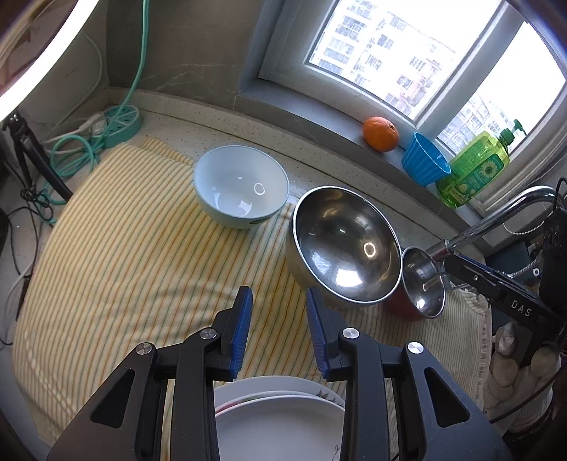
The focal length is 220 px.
Measured in 3D, the distance from the striped towel at (124, 270) to the large steel bowl at (346, 245) is 26.8 cm.
The pale blue bowl at (241, 192) and point (124, 192) sit about 16.4 cm from each other.
The pale blue bowl at (241, 192) lies at roughly 26.3 cm from the camera.
The photo places the striped towel at (124, 270) at a depth of 19.7 cm.
